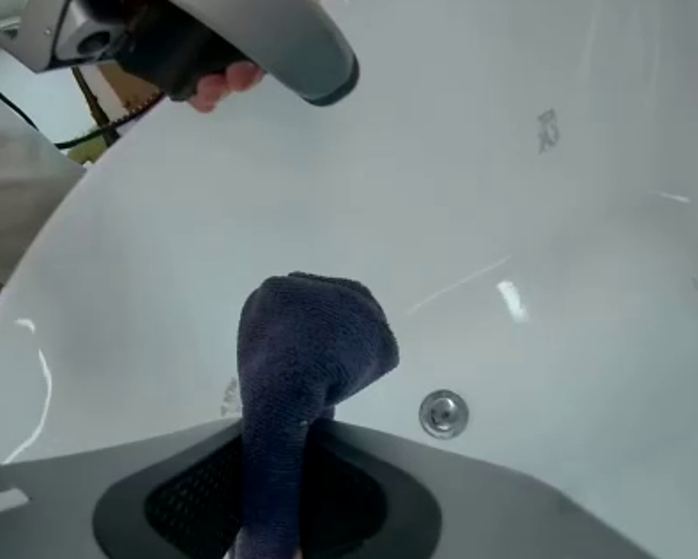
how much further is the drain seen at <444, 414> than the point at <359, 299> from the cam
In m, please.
0.267 metres.
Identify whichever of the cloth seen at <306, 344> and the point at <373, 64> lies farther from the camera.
The point at <373, 64>.
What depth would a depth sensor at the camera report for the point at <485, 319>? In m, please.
0.442 metres.
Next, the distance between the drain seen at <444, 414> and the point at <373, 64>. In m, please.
0.444 metres.
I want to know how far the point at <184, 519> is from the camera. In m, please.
0.050 metres.
